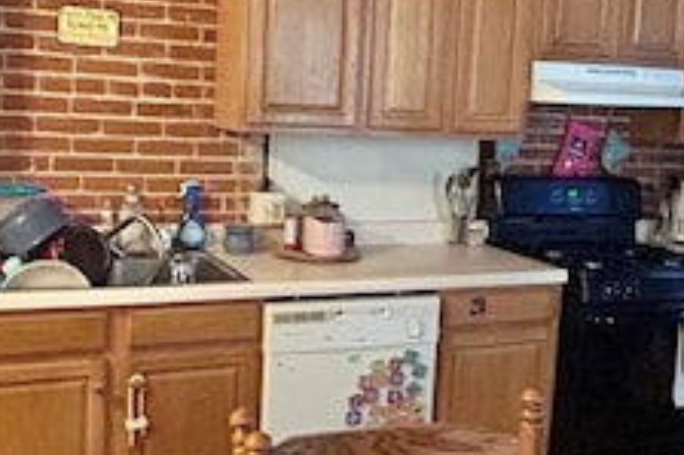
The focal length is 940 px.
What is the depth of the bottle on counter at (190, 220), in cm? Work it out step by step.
Edge pixels: (196, 180), (188, 252)
Real span ≈ 25.1 cm
Span in the image = sqrt((196 - 188)^2 + (252 - 180)^2) = 72 px
Distance from the camera = focal length * real span / span in the image = 940 * 25.1 / 72 = 327.7 cm
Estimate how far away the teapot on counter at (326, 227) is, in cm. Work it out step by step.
Edge pixels: (326, 195), (326, 259)
Real span ≈ 22.1 cm
Span in the image = 259 - 195 = 64 px
Distance from the camera = focal length * real span / span in the image = 940 * 22.1 / 64 = 324.6 cm
